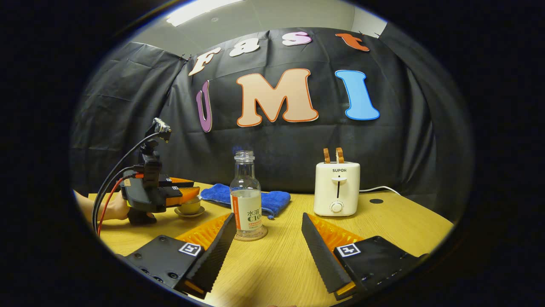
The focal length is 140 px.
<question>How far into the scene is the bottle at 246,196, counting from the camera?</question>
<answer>About 25.1 cm.</answer>
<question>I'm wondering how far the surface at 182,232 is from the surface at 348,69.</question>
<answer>About 97.2 cm.</answer>
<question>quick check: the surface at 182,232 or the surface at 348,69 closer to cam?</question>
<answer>The surface at 182,232.</answer>
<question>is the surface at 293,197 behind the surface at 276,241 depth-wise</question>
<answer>Yes.</answer>
